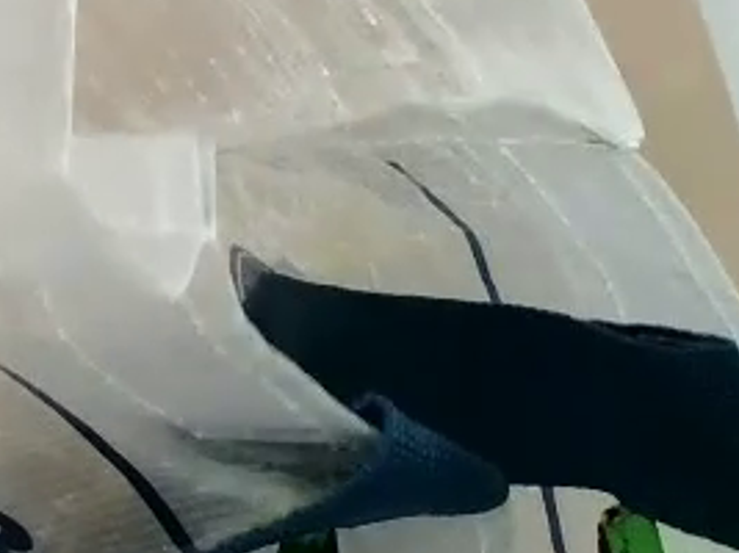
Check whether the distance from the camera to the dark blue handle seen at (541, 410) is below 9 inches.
Yes.
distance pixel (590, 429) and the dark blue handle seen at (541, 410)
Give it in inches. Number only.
0.3
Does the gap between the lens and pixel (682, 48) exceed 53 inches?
No.
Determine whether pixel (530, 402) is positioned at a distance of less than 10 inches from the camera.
Yes.
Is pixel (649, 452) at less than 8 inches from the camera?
Yes.
